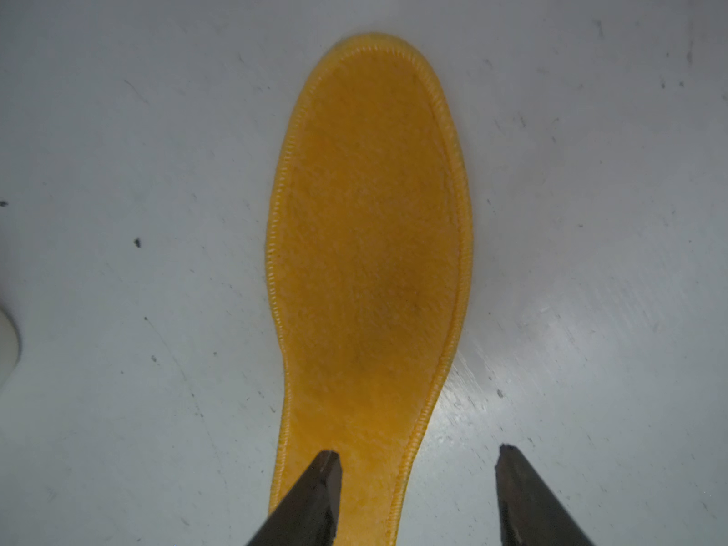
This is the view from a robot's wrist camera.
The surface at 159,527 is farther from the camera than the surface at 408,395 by 1.8 inches.
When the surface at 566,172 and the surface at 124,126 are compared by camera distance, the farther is the surface at 124,126.
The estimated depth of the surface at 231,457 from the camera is 6.1 inches.
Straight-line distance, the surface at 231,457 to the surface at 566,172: 7.5 inches.
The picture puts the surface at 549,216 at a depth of 4.3 inches.
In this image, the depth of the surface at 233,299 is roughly 5.5 inches.
